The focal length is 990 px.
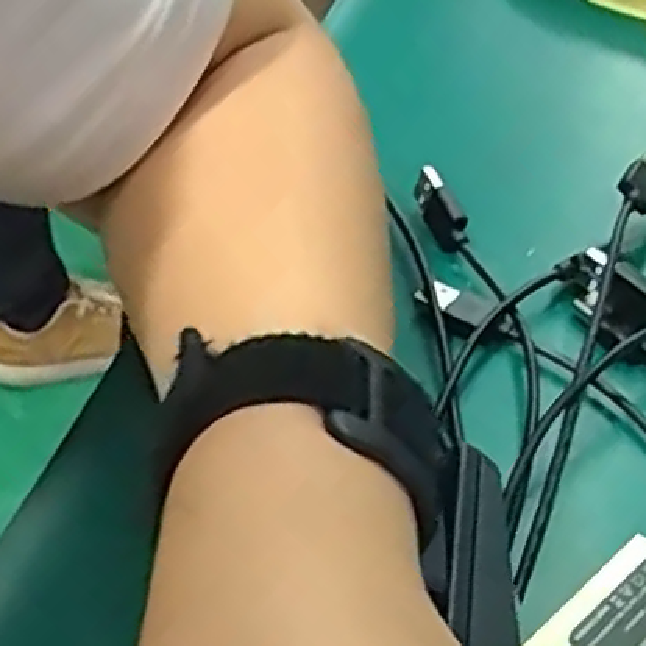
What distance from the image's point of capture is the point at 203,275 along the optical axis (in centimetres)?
25.0

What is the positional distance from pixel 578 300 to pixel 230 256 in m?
0.12

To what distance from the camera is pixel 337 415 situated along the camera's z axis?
0.18m

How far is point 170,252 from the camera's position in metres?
0.25

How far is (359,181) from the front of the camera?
10.56 inches

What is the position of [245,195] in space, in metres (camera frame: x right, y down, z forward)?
(-0.018, -0.030, 0.252)

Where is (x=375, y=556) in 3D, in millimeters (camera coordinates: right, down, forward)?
(9, 39, 162)

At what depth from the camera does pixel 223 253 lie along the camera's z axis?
0.25 meters

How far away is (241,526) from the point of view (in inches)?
6.42

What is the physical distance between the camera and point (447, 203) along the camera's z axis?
1.115ft

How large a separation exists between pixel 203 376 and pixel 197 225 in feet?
0.23

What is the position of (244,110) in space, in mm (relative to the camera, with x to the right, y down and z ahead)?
(-18, -52, 262)

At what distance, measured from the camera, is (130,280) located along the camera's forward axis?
0.891 ft

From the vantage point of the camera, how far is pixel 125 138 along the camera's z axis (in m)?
0.26
